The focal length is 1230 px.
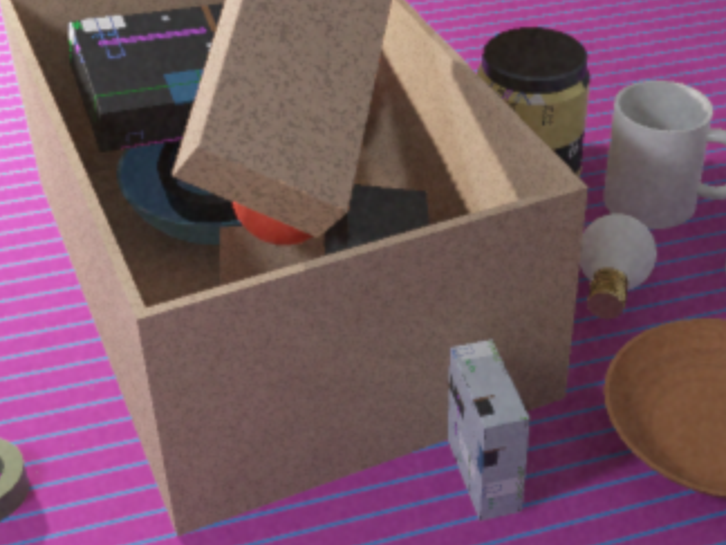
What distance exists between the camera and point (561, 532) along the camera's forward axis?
28.16 inches

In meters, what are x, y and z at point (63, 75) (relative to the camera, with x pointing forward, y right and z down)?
(0.934, -0.226, -0.150)

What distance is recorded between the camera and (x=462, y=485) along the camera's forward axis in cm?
74.4

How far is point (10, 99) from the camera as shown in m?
1.091

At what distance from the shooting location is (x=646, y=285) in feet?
2.881

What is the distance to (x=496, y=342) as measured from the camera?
0.735m

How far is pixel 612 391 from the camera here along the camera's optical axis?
763 mm

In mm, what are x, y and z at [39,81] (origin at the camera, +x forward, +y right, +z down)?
(787, -206, -122)

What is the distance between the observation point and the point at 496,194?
2.600ft

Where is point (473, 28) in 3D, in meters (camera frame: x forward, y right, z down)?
(1.172, 0.107, -0.236)

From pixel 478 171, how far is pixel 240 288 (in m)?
0.240

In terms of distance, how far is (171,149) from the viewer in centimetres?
89.3

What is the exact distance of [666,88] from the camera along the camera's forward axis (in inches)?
36.46

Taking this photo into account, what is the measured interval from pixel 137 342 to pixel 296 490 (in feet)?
0.529
